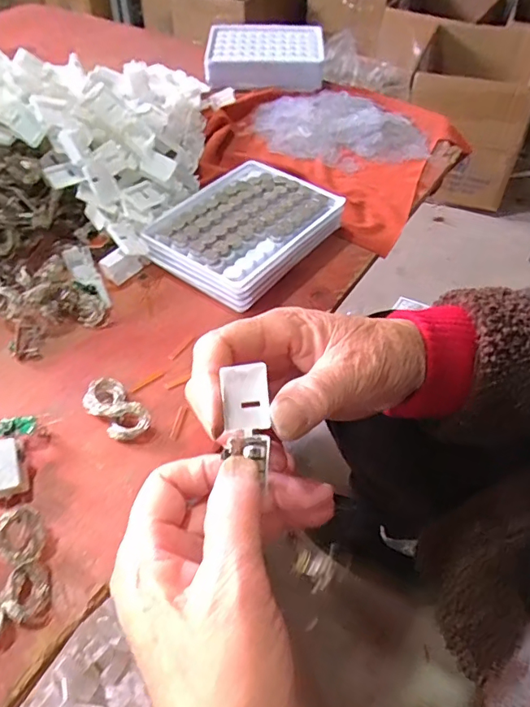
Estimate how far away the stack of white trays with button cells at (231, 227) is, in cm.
37.3
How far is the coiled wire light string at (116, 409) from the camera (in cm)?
27.9
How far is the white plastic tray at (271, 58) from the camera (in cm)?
57.7
